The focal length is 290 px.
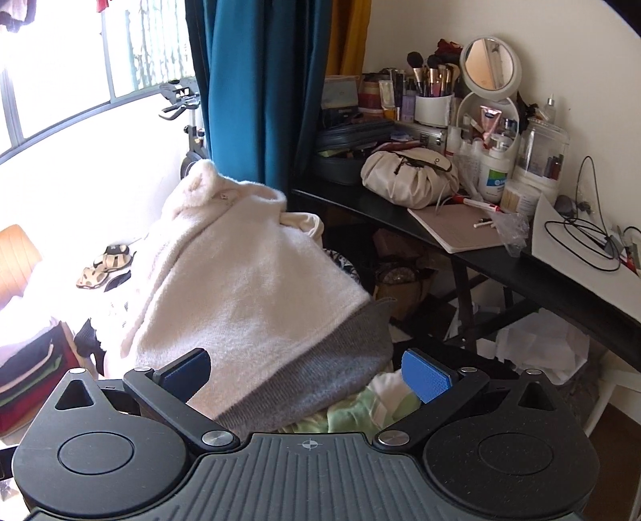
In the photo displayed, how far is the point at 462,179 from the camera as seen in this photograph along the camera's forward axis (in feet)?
2.290

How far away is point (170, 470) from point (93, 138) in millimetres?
2134

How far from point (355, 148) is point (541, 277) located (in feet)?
1.766

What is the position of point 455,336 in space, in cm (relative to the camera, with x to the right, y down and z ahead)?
(38.3, 14.5, 69.2)

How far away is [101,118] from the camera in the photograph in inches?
54.55

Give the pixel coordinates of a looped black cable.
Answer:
(581, 245)

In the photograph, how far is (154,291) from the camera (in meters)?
0.419

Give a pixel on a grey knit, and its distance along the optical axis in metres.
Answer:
(321, 373), 0.394 metres

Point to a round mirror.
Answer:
[489,64]

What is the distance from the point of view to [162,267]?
422mm

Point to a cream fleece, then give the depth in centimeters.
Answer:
(248, 289), 43.5 centimeters

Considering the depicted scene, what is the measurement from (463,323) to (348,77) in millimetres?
764

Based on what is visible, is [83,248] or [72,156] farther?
[83,248]

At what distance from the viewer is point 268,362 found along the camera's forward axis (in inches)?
15.07

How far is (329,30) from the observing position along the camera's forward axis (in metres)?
0.530

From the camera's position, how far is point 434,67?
0.628 m

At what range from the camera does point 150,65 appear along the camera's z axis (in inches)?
59.16

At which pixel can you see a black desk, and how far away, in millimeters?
[501, 265], 487 millimeters

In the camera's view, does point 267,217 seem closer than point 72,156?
Yes

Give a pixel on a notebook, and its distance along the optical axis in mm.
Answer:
(457, 229), 567 mm

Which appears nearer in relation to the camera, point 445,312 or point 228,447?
point 228,447

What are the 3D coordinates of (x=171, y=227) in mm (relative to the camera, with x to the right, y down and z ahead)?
(-228, -89, 464)

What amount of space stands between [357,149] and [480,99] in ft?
1.494
